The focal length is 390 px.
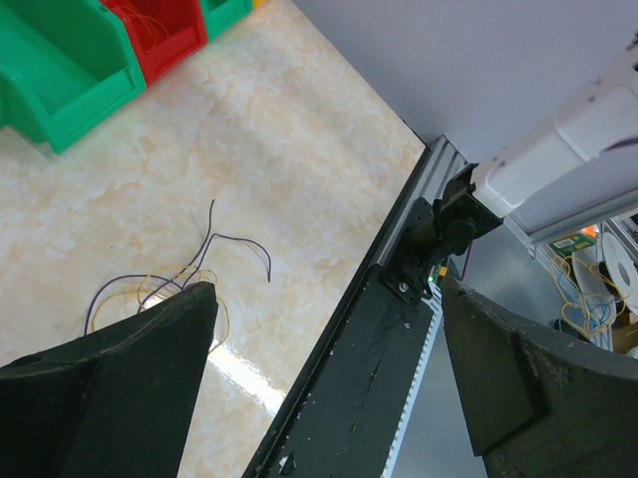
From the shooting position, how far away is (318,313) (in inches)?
17.65

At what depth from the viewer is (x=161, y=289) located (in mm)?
358

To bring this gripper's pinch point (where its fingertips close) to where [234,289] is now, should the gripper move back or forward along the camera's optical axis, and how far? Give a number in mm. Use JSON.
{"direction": "forward", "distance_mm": 251}

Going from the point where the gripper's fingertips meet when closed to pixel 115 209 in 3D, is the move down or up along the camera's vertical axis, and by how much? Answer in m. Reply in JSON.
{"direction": "up", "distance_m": 0.047}

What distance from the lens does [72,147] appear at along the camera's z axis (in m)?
0.362

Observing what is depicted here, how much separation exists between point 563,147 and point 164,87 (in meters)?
0.435

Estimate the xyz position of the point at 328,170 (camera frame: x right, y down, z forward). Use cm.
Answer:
(0.6, -9.8, 55.3)

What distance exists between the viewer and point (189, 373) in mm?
121

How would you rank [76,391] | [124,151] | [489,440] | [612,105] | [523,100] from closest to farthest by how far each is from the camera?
[76,391]
[489,440]
[612,105]
[124,151]
[523,100]

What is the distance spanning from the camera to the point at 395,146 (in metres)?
0.678

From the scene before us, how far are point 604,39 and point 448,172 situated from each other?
0.303 meters

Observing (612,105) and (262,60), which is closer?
(612,105)

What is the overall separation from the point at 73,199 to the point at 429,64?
623 millimetres

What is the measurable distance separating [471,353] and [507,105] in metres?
0.708

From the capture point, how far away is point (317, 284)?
46.3cm

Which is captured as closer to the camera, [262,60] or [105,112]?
[105,112]

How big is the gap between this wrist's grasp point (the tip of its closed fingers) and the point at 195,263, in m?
0.270

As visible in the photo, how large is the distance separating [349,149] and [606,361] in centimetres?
55.3

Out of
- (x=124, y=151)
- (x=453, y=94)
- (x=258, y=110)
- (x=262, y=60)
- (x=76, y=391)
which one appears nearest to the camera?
(x=76, y=391)

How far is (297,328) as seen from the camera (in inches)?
16.72

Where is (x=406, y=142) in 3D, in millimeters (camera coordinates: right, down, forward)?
(149, -175, 704)

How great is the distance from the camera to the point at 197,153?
17.27 inches

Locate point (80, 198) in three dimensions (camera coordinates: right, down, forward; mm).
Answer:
(-220, -37, 348)

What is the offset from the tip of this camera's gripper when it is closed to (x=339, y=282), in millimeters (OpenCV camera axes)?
(18, 34, 335)

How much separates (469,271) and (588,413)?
0.617 metres

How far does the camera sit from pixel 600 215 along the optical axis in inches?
29.10

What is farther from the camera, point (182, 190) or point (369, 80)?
point (369, 80)
